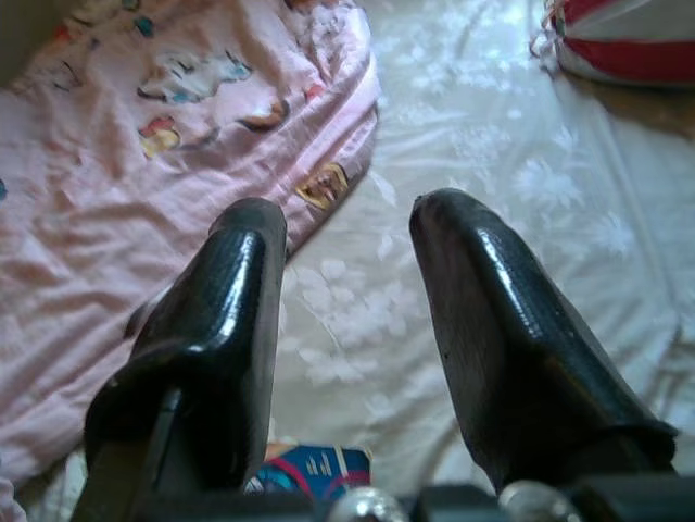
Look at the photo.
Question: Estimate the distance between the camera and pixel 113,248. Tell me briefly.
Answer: Approximately 45.9 centimetres.

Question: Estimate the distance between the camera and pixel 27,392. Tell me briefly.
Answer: Approximately 38.1 centimetres.

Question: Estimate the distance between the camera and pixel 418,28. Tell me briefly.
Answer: Approximately 85.2 centimetres.

